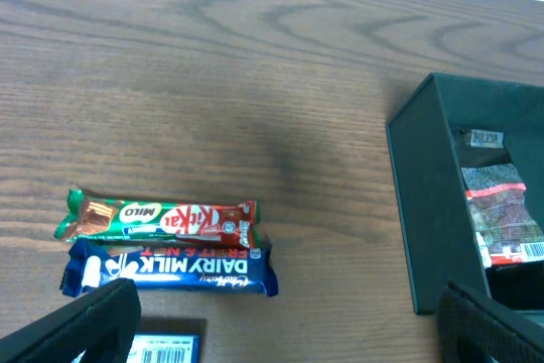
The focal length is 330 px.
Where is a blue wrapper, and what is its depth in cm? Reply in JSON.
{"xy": [192, 268], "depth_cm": 22.7}
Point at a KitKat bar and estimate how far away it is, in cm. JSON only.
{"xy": [107, 217], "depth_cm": 22.6}
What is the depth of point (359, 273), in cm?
26.6
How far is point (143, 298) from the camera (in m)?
0.228
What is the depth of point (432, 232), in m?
0.249
